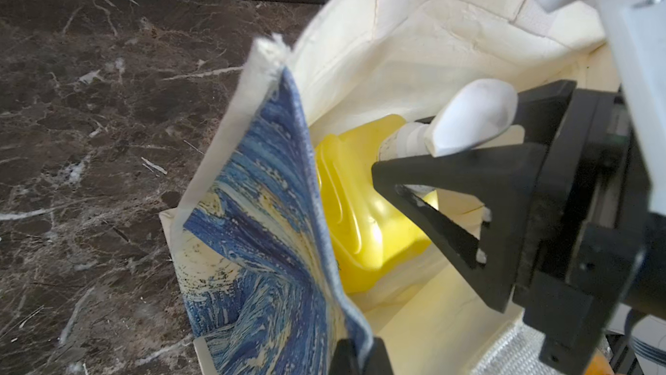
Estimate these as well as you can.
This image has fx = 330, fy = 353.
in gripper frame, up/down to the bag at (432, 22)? up 7.3 cm
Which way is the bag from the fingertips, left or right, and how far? right 4.8 cm
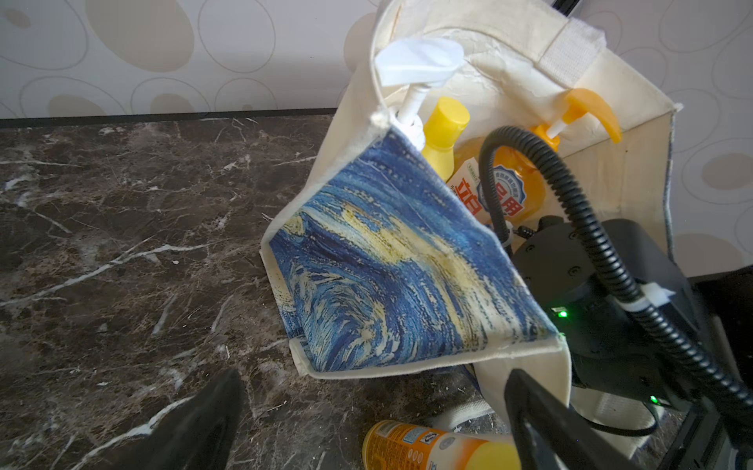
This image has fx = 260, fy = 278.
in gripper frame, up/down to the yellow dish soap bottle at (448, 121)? up 7.1 cm
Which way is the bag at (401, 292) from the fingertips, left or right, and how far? right 1.7 cm
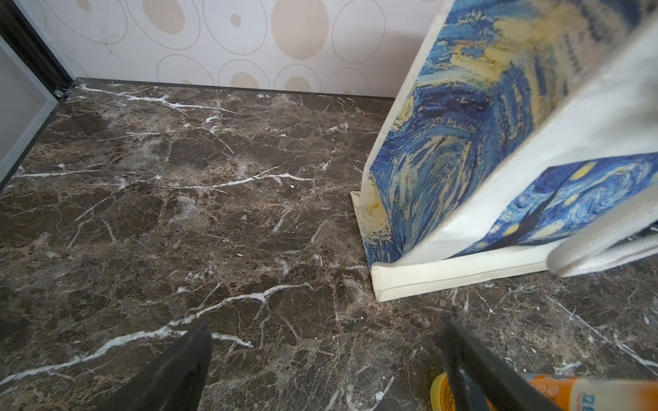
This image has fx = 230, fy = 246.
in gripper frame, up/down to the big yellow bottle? down 5.5 cm
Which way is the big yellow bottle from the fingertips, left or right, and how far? right 13.7 cm
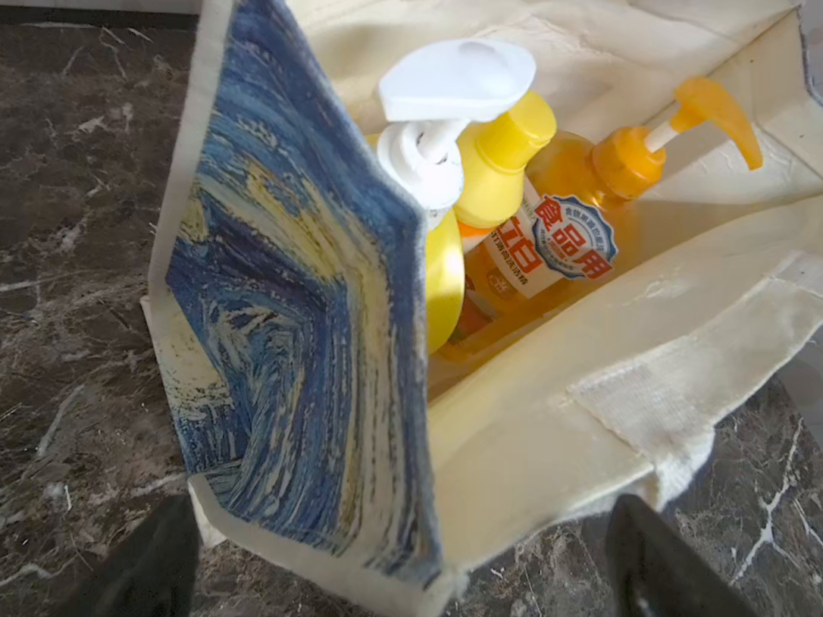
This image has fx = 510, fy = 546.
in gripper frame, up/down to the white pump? up 6.1 cm
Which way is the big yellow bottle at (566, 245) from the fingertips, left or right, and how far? right 9.6 cm
